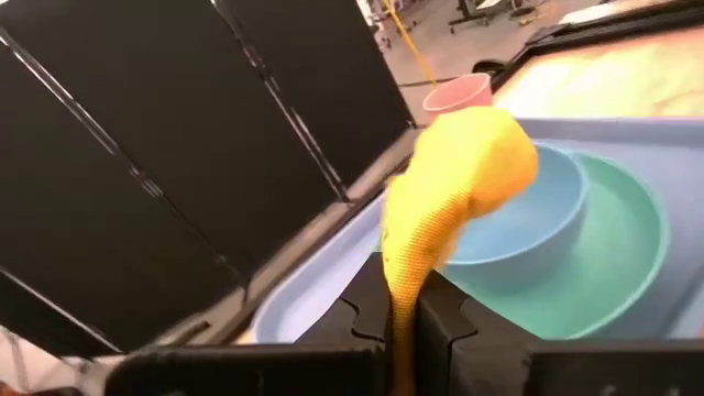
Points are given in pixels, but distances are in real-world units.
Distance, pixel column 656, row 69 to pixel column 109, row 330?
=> approx. 2914 mm
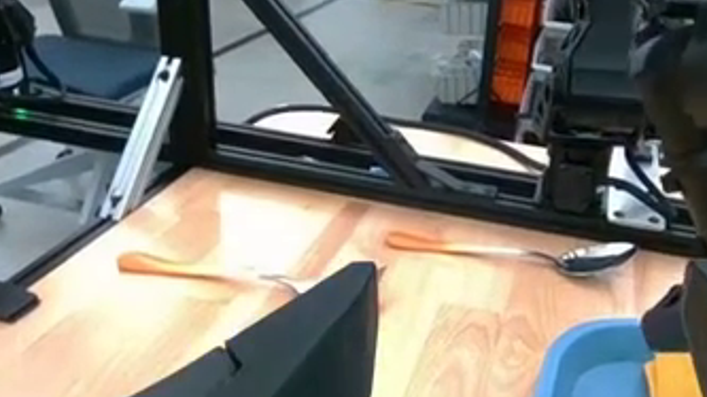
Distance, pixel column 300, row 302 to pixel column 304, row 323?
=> approx. 8 mm
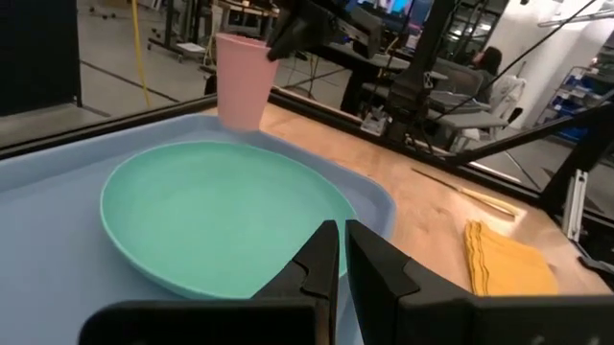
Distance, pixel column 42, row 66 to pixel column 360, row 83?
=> approx. 2191 mm
